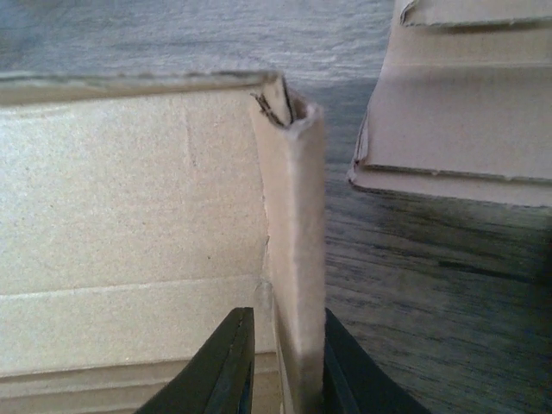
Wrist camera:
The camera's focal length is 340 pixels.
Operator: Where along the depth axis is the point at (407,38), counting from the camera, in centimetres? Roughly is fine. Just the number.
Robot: 13
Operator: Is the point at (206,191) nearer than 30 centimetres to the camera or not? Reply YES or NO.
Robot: YES
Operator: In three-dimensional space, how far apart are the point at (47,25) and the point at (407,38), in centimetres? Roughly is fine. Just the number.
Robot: 31
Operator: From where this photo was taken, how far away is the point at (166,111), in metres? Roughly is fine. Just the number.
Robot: 0.12
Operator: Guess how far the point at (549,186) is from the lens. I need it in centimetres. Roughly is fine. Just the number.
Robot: 8
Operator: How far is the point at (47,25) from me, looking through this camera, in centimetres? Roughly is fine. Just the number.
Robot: 29
